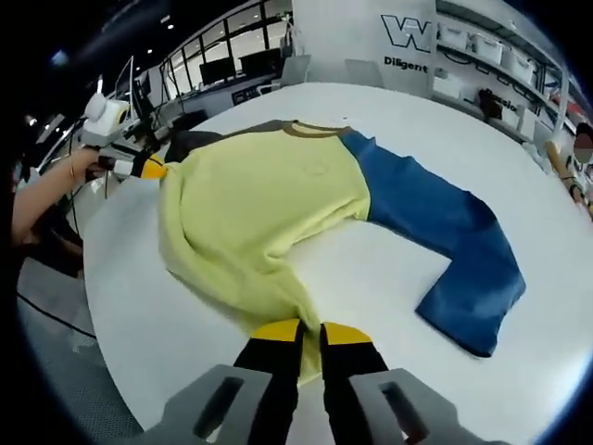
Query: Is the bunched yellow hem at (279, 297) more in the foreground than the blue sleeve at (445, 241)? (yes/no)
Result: Yes.
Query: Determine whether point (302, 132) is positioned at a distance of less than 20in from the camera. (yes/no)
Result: Yes.
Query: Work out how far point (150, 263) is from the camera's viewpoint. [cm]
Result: Approx. 17.2cm.
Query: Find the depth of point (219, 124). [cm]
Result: Approx. 45.6cm.
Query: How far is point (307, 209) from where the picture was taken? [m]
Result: Approx. 0.192m.
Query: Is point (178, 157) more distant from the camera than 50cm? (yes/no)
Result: No.
